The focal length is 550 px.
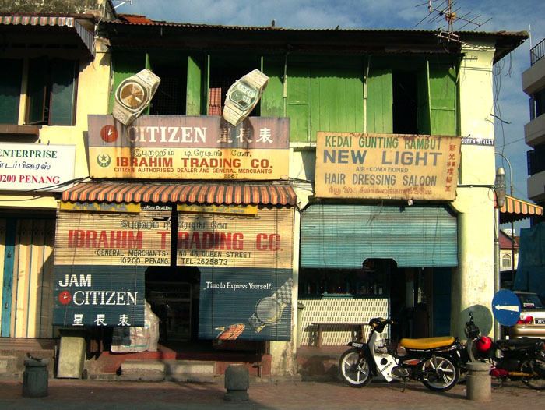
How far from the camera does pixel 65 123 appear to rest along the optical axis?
11.1 m

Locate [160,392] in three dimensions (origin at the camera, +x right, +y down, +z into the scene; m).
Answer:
(-1.90, 3.19, 9.28)

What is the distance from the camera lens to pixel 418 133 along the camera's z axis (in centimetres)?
1180

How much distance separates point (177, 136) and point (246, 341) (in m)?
4.26

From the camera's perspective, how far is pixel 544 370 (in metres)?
9.25

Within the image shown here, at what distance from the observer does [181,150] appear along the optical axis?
1073cm

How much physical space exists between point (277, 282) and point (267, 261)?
43cm

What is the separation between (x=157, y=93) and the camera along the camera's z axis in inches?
466

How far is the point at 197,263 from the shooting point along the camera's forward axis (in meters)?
10.2

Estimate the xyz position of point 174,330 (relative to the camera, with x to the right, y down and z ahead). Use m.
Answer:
(-2.15, 2.77, 12.02)

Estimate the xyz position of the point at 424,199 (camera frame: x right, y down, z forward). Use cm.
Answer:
(305, -12, 1093)

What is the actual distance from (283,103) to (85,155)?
4.16 metres

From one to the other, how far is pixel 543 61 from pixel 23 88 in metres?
26.1

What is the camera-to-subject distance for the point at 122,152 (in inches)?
424

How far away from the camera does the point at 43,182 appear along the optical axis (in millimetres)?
10703

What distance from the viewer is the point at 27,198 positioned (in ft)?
35.4

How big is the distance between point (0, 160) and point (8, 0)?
11.9 feet

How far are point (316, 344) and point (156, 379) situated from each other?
370 centimetres
